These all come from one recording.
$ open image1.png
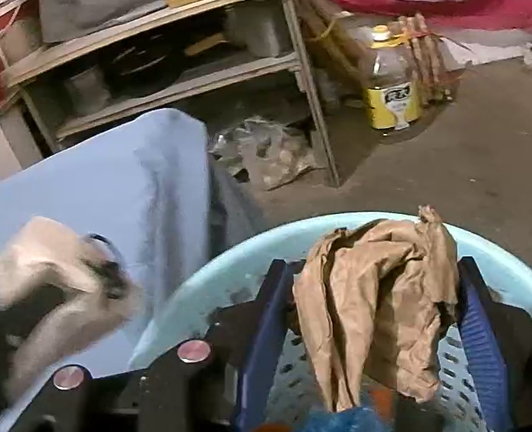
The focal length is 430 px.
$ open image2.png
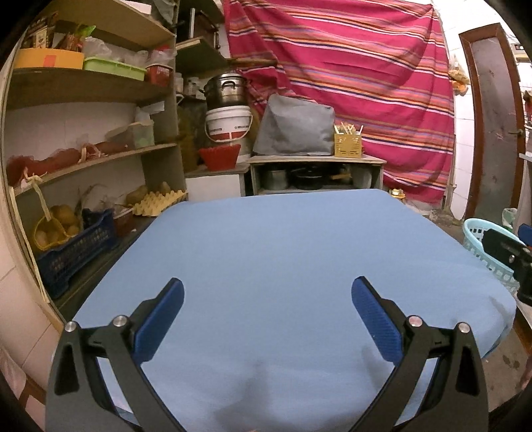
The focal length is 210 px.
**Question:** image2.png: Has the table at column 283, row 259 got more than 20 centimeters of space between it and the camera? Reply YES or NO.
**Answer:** YES

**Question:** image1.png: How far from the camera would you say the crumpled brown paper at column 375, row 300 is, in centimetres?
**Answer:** 11.0

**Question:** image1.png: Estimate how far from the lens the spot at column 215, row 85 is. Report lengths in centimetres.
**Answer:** 101.5

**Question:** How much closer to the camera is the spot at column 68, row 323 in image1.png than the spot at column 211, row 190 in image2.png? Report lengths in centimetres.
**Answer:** 87.4

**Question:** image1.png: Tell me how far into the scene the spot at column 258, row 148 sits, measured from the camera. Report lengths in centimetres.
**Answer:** 119.1

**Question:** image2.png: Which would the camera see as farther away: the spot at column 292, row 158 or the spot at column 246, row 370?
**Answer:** spot at column 292, row 158

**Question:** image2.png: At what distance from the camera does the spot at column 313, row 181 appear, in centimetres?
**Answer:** 115.3

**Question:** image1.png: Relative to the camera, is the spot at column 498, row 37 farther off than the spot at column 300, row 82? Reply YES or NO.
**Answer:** YES

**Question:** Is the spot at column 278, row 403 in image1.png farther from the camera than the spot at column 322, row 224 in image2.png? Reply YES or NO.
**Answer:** NO

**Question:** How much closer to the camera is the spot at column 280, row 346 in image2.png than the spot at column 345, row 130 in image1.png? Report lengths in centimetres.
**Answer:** 115.7

